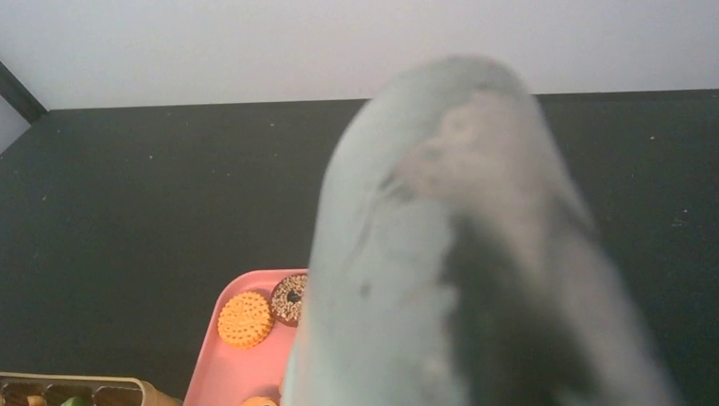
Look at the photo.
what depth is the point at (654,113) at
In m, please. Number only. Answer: 0.411
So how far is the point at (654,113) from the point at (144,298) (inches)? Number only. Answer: 21.0
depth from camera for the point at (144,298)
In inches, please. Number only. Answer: 15.3
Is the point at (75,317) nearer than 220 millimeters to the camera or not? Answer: no
